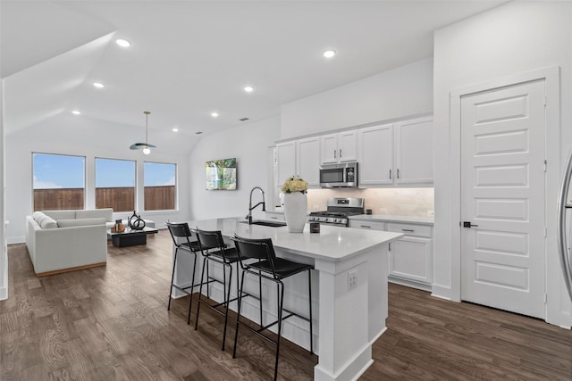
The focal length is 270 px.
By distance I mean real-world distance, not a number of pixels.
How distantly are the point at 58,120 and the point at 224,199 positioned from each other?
4.57 metres

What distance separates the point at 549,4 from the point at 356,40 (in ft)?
5.96

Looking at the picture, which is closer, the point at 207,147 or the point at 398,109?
the point at 398,109

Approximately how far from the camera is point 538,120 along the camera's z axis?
8.60ft

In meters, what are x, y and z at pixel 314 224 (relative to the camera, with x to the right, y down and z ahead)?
(0.27, 0.33, 2.61)

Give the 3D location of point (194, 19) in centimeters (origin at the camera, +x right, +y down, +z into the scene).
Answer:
(-99, -186, 292)

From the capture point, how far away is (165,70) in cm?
419

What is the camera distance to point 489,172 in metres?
2.91

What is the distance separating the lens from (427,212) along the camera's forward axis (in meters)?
3.96

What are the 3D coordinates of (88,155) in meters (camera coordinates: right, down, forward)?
(-5.71, -1.01, 7.83)

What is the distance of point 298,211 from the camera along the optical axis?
2.55m

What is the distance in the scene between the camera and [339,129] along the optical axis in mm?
4594

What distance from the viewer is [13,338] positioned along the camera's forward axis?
7.86 feet

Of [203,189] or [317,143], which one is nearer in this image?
[317,143]

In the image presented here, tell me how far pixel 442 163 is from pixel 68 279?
5400 mm

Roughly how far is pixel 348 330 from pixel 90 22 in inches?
151

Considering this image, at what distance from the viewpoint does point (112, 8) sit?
8.87ft

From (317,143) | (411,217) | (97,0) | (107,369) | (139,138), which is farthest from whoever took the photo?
(139,138)

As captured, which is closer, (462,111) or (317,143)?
(462,111)

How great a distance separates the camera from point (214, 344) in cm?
232

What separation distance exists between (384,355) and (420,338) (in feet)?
1.51

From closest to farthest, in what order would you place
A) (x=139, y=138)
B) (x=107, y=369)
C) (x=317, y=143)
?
(x=107, y=369), (x=317, y=143), (x=139, y=138)

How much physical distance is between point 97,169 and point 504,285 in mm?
9600
